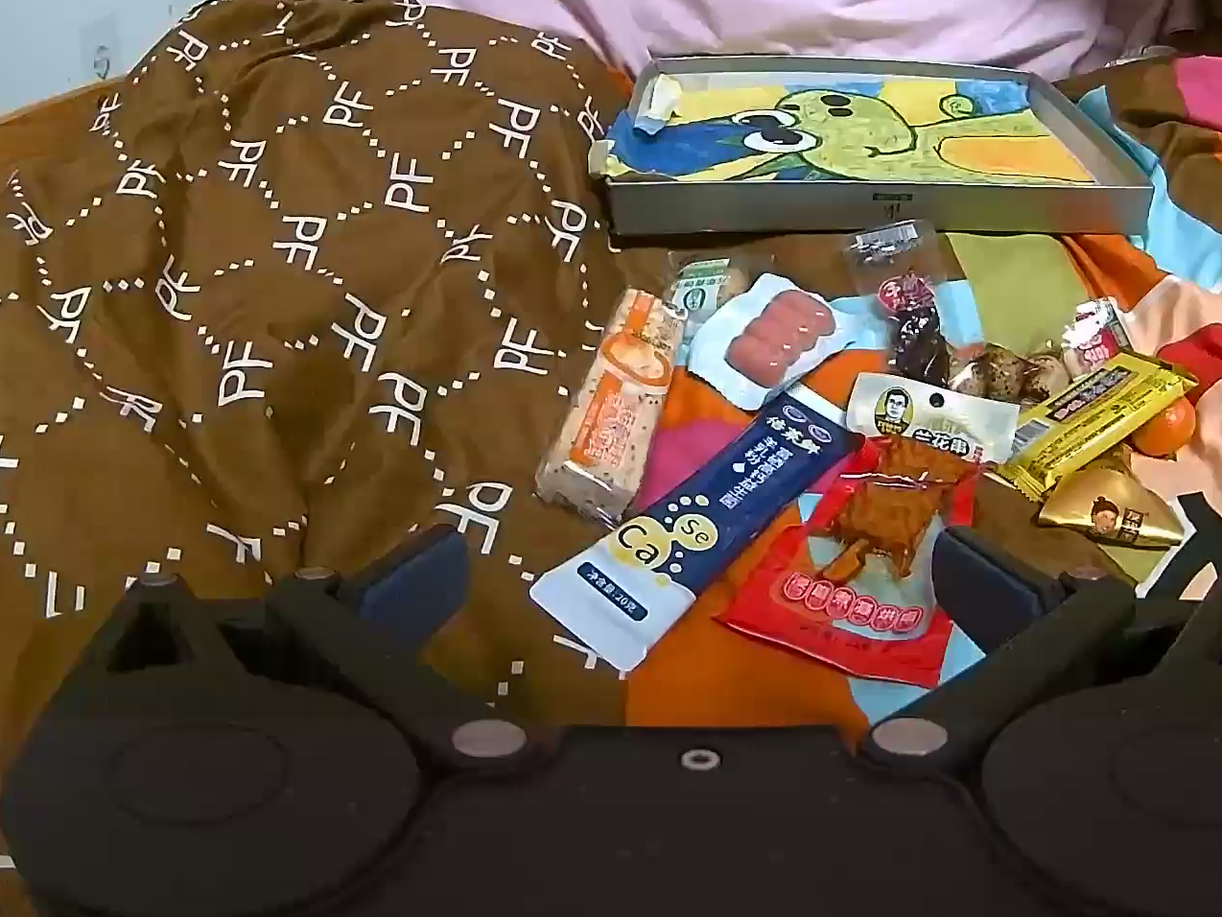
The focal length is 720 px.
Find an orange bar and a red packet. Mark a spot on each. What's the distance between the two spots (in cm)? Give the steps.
Orange bar: pixel (617, 404), depth: about 29.1 cm
Red packet: pixel (876, 551), depth: about 27.1 cm
Gap in the image plane: about 11.8 cm
Depth gap = 29.1 - 27.1 = 2.0 cm
Distance = sqrt(gap in the image plane^2 + depth gap^2) = sqrt(11.8^2 + 2.0^2) = 12.0 cm
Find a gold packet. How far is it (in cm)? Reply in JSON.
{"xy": [1109, 512], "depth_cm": 25.4}
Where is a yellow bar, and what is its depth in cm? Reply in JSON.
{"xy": [1101, 411], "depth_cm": 29.9}
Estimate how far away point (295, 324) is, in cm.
29.2
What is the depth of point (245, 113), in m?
0.34
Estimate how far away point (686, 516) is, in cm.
26.2
